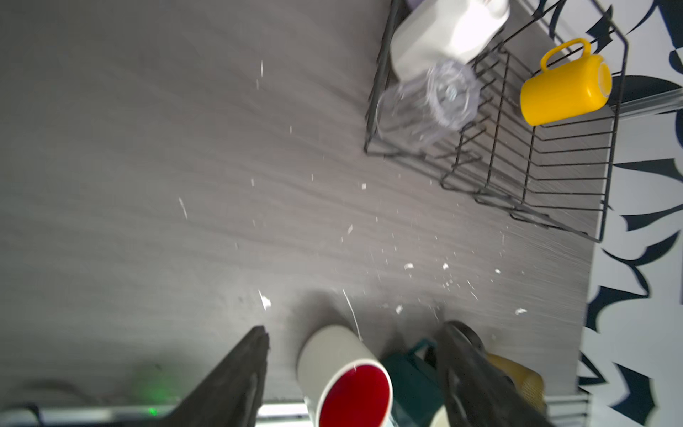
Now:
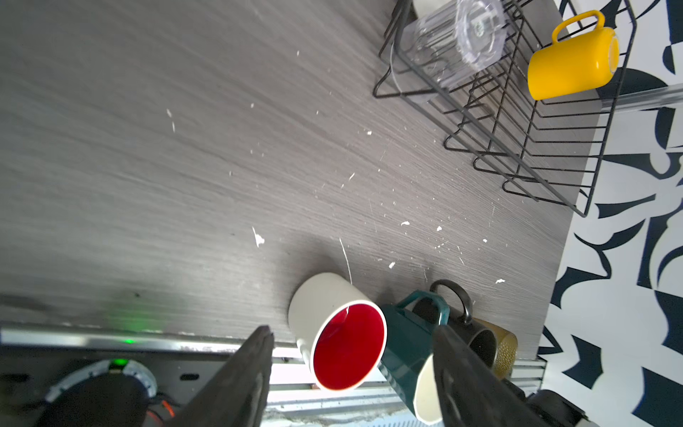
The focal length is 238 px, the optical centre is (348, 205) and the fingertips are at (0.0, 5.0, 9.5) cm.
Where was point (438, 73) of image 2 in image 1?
[420, 131]
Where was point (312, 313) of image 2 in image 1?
[319, 368]
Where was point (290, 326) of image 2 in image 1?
[300, 383]
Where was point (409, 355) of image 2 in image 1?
[417, 411]
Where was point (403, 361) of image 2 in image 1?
[412, 418]
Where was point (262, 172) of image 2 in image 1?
[265, 239]
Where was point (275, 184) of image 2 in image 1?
[277, 248]
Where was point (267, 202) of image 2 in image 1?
[271, 266]
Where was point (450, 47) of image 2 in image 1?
[426, 112]
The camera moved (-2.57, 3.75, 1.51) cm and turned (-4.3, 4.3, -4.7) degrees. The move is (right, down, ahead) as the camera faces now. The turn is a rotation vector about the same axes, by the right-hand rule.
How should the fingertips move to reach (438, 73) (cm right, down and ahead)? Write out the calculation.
Same point in image 1: (420, 131)
Lens distortion: small, but non-square pixels can throw off triangulation
Depth ≈ 23.6 cm
Right of the camera ≈ 8.9 cm
Down from the camera ≈ -12.2 cm
From the fingertips = (right, down, depth) - fingertips = (8.9, -12.2, 23.6) - (0.0, 5.0, 9.5) = (8.9, -17.2, 14.1) cm
Would the fingertips close on that exact spot? no
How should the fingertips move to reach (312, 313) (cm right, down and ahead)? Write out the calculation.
Same point in image 1: (319, 368)
Lens distortion: small, but non-square pixels can throw off triangulation
Depth ≈ 23.1 cm
Right of the camera ≈ -3.5 cm
Down from the camera ≈ 9.8 cm
From the fingertips = (right, down, depth) - fingertips = (-3.5, 9.8, 23.1) - (0.0, 5.0, 9.5) = (-3.5, 4.8, 13.6) cm
Would the fingertips close on that exact spot? no
